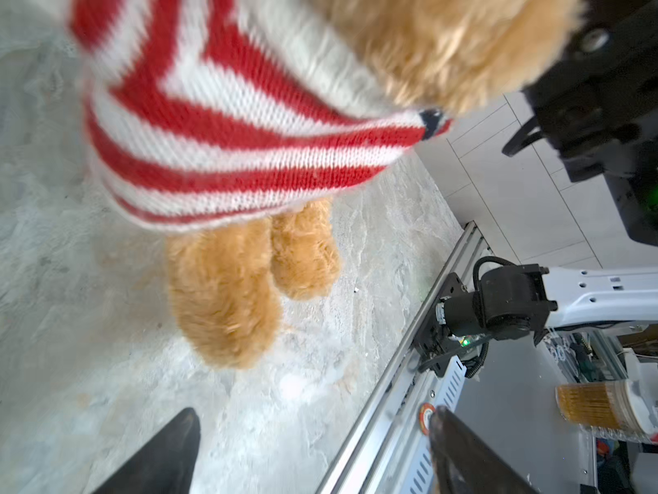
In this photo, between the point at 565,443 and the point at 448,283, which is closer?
the point at 448,283

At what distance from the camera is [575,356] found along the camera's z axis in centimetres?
81.4

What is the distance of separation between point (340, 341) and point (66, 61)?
1.317 ft

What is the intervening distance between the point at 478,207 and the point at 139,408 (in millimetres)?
750

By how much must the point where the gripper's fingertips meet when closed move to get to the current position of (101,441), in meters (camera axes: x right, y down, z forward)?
(-0.161, 0.077, 0.094)

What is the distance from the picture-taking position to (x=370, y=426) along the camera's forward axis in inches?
12.95

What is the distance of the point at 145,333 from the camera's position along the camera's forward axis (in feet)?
0.738

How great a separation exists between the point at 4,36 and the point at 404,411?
1.854 feet

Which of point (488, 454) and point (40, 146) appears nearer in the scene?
point (488, 454)

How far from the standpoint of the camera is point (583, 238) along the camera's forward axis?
62.6 cm

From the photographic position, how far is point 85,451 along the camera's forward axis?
6.99 inches

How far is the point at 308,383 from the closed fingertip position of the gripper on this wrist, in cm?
22.8

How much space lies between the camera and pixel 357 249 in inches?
16.78

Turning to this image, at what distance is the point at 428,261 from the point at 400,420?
0.275 metres

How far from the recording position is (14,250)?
0.633 feet

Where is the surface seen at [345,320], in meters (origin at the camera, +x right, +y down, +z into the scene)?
(0.021, 0.092, 0.365)

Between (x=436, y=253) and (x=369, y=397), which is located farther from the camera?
(x=436, y=253)

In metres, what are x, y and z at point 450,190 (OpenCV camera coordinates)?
(0.304, -0.130, 0.722)

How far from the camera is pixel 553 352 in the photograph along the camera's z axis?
732mm

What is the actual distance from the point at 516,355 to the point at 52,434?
2.453 feet

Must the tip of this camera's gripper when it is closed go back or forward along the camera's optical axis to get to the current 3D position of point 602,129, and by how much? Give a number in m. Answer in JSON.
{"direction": "forward", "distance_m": 0.045}

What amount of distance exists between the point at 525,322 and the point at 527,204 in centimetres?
38.1

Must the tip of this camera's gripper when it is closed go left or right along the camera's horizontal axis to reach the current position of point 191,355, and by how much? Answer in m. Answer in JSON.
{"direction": "left", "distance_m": 0.119}

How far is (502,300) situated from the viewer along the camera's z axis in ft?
1.270

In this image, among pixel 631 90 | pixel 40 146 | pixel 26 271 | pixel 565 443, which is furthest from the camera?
pixel 565 443

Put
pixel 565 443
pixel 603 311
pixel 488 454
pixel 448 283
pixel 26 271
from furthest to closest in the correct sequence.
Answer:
1. pixel 565 443
2. pixel 448 283
3. pixel 603 311
4. pixel 26 271
5. pixel 488 454

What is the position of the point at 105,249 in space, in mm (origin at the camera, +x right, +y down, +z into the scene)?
(-195, 2, 229)
